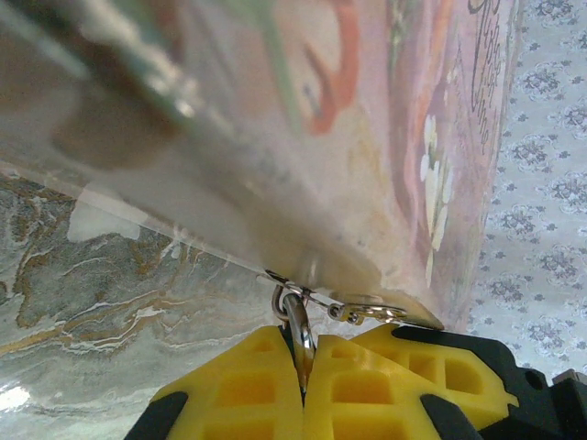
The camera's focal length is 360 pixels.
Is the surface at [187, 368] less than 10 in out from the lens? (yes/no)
yes

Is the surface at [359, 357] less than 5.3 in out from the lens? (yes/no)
yes

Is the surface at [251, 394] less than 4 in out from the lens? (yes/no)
yes

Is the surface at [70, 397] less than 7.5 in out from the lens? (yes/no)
yes

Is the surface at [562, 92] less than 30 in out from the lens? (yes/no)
yes

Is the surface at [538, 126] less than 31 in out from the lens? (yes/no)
yes

